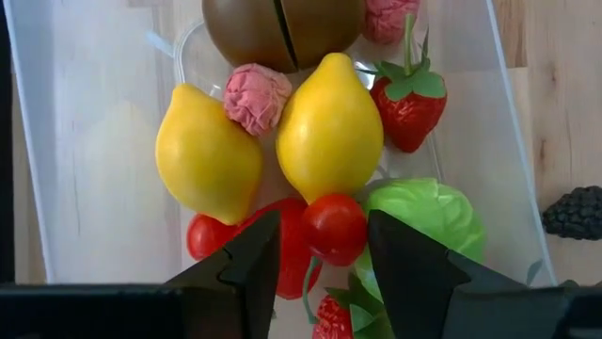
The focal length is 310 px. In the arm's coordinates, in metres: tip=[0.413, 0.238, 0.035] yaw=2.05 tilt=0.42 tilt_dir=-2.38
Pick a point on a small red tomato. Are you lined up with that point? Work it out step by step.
Small red tomato: at (334, 226)
Going straight down, the gripper lands at: (331, 225)
Gap right in the image ≈ 0.000 m
Gap up in the image ≈ 0.001 m
Image right, in the arm's axes = (cos(yaw), sin(yaw)) = (cos(2.05), sin(2.05)) = (-0.461, 0.887)
Image up, in the arm's axes = (-sin(yaw), cos(yaw)) = (-0.887, -0.461)
Move = gap right * image right + gap up * image up = 0.000 * (-0.461, 0.887) + 0.001 * (-0.887, -0.461) = (-0.001, 0.000) m
Goal = tip + move = (0.413, 0.238) + (-0.001, 0.000) = (0.412, 0.238) m
Distance to move = sqrt((-0.001)^2 + 0.000^2) = 0.001 m
Lined up (within 0.02 m)? 0.001 < 0.02, so yes
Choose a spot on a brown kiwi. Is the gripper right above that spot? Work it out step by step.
Brown kiwi: at (283, 29)
Going straight down, the gripper lands at: (331, 225)
Gap right in the image ≈ -0.017 m
Gap up in the image ≈ 0.072 m
Image right, in the arm's axes = (cos(yaw), sin(yaw)) = (cos(2.05), sin(2.05)) = (-0.461, 0.887)
Image up, in the arm's axes = (-sin(yaw), cos(yaw)) = (-0.887, -0.461)
Move = gap right * image right + gap up * image up = -0.017 * (-0.461, 0.887) + 0.072 * (-0.887, -0.461) = (-0.056, -0.048) m
Goal = tip + move = (0.413, 0.238) + (-0.056, -0.048) = (0.357, 0.190) m
Distance to move = sqrt((-0.056)^2 + (-0.048)^2) = 0.074 m
Lined up (within 0.02 m)? 0.074 >= 0.02, so no
